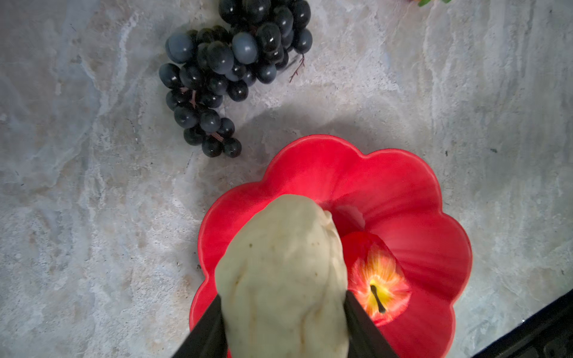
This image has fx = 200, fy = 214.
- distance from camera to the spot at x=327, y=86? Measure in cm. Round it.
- The spot at x=327, y=86 lies at roughly 21 centimeters from the camera.
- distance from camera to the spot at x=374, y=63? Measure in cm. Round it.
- The spot at x=374, y=63 lies at roughly 21 centimeters from the camera.
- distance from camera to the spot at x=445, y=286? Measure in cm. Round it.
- The spot at x=445, y=286 lies at roughly 19 centimeters from the camera.
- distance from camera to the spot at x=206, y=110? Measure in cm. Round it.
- The spot at x=206, y=110 lies at roughly 17 centimeters from the camera.
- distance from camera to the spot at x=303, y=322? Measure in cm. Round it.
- The spot at x=303, y=322 lies at roughly 7 centimeters from the camera.
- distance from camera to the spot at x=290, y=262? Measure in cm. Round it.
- The spot at x=290, y=262 lies at roughly 8 centimeters from the camera.
